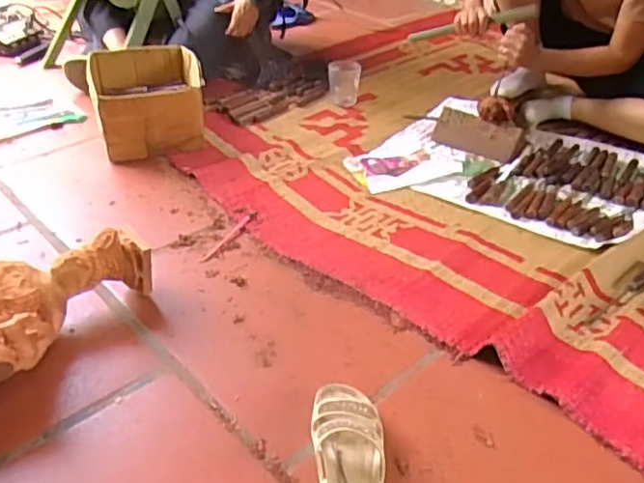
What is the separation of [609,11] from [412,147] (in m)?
0.537

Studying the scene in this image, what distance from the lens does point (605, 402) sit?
0.856 m

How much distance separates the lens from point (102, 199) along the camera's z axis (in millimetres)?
1273

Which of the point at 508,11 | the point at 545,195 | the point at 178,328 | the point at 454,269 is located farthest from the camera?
the point at 508,11

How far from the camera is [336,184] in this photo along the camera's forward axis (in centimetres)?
133.5

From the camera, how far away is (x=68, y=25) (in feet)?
6.016

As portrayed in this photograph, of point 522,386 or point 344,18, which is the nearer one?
point 522,386

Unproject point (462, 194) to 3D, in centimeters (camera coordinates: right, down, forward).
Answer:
(29.3, -9.8, 128.1)

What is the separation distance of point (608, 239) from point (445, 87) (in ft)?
2.593

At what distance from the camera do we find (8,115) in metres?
1.555

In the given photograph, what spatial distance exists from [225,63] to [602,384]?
138.5 centimetres

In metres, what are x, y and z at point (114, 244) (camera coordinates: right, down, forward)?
(-0.325, 0.005, 0.979)

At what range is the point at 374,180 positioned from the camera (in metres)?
1.346

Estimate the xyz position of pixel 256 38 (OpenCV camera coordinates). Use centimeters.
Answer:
(-18.2, -56.5, 172.3)

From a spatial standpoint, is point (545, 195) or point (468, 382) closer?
point (468, 382)

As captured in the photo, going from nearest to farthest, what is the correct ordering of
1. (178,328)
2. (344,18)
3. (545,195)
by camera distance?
(178,328), (545,195), (344,18)

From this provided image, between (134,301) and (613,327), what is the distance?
0.783 m

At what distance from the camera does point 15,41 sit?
186.4cm

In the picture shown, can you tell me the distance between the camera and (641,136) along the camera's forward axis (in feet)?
4.476

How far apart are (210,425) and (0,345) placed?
292 millimetres

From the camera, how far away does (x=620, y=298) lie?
103.9 centimetres

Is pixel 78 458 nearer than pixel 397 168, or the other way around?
pixel 78 458

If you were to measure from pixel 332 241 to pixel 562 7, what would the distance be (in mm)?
856
